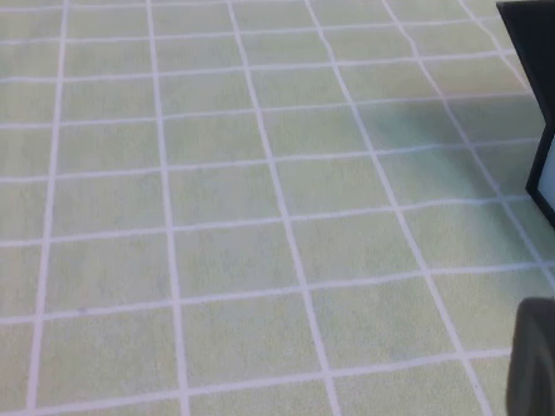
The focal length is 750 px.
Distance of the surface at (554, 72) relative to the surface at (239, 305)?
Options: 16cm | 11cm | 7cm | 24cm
16cm
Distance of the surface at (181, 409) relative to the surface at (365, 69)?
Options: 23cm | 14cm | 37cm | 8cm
23cm
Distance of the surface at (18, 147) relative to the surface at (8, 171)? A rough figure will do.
2cm
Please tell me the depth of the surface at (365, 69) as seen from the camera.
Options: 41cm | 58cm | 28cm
41cm
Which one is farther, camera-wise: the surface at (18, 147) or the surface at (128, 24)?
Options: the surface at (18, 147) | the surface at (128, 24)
the surface at (128, 24)
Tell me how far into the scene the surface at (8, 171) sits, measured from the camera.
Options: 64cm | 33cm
33cm
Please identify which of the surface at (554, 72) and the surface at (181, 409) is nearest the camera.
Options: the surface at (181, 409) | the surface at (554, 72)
the surface at (181, 409)
